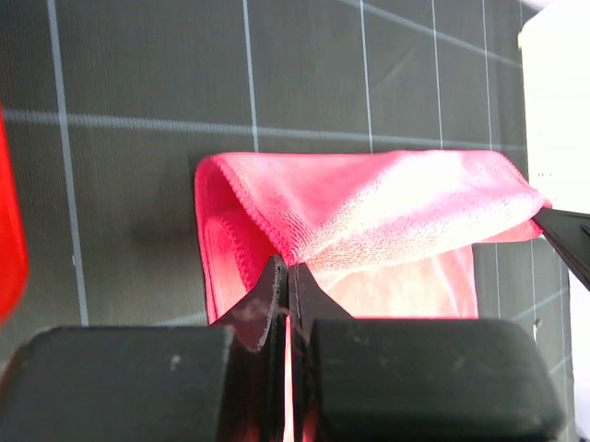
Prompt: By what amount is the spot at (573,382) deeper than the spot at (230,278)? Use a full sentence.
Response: The additional distance from the camera to the spot at (573,382), beyond the spot at (230,278), is 15.1in.

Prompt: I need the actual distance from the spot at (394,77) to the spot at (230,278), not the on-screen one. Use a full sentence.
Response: The direct distance between the spot at (394,77) and the spot at (230,278) works out to 9.0in.

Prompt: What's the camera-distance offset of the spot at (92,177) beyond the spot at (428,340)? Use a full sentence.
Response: Subtracting the depth of the spot at (428,340) from that of the spot at (92,177) gives 5.6in.

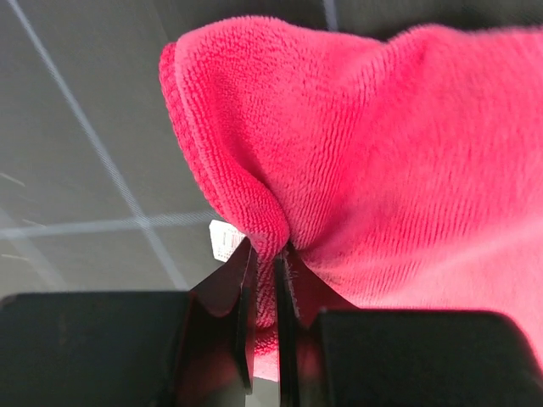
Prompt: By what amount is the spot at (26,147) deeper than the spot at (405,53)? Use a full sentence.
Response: The additional distance from the camera to the spot at (26,147), beyond the spot at (405,53), is 2.7in.

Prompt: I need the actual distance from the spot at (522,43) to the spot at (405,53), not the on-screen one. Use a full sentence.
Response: The direct distance between the spot at (522,43) and the spot at (405,53) works out to 1.1in.

